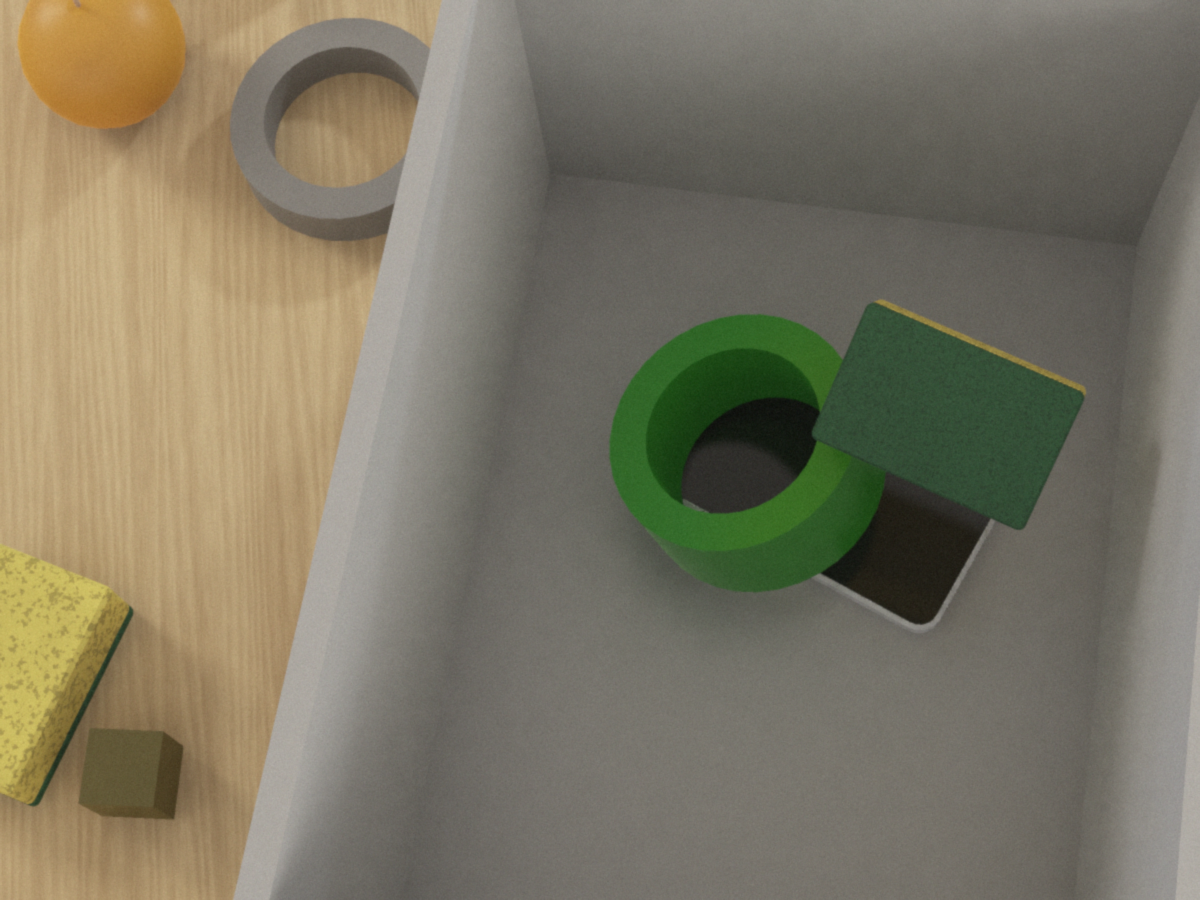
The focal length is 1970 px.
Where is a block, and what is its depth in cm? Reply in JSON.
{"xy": [131, 773], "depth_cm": 83.2}
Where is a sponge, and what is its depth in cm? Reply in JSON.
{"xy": [948, 413], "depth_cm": 75.9}
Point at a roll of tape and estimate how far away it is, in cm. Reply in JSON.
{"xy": [279, 90], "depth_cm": 95.6}
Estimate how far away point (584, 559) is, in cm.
88.0
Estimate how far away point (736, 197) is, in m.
0.935
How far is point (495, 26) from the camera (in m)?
0.776
